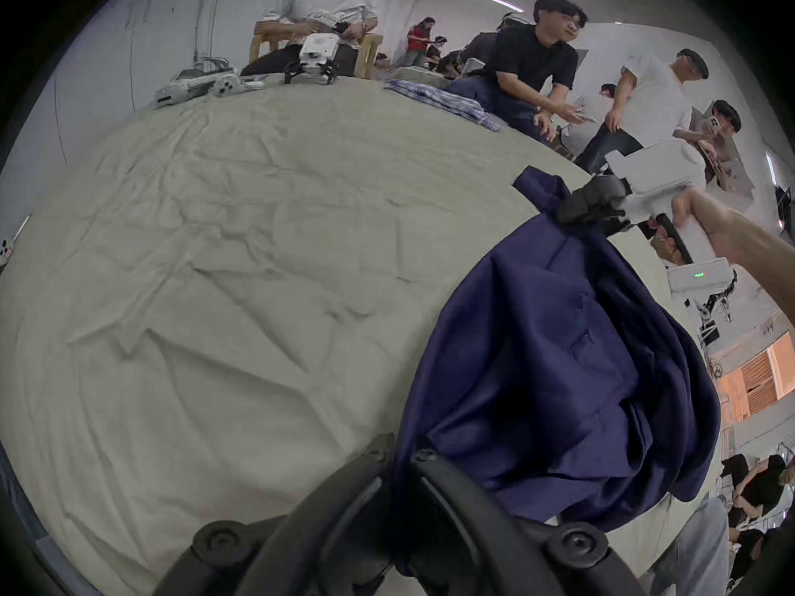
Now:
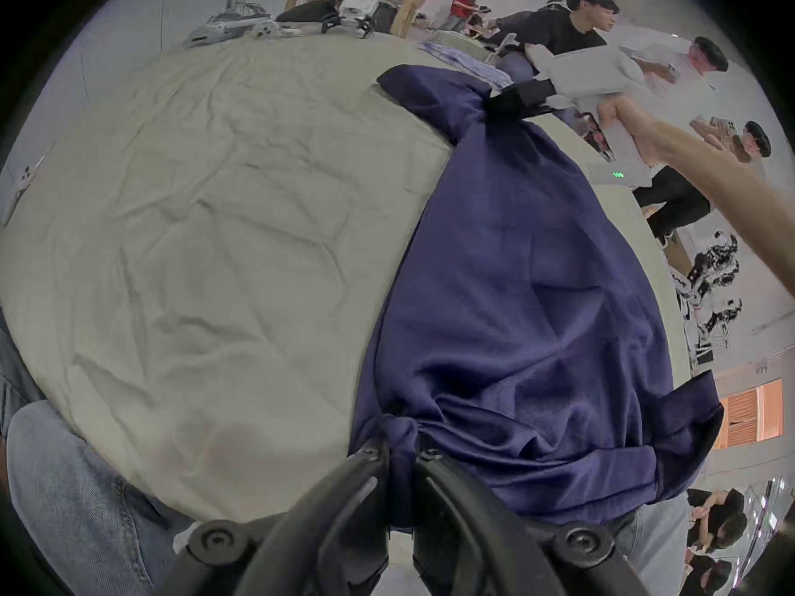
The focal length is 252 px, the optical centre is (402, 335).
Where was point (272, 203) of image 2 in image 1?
[229, 331]
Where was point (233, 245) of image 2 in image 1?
[192, 402]
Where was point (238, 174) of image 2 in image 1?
[186, 287]
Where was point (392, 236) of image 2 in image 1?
[391, 361]
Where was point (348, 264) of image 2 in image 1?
[340, 417]
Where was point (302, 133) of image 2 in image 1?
[261, 214]
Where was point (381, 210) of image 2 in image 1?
[372, 321]
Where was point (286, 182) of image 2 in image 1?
[244, 295]
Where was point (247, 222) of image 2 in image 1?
[203, 366]
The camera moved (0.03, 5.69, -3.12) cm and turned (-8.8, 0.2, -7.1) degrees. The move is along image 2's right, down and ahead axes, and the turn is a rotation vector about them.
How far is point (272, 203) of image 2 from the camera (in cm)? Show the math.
In image 1: (229, 331)
Lens distortion: too large to triangulate
Depth by eye: about 13.4 cm
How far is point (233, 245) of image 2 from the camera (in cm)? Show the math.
In image 1: (192, 402)
Lens distortion: too large to triangulate
Depth by eye: about 11.9 cm
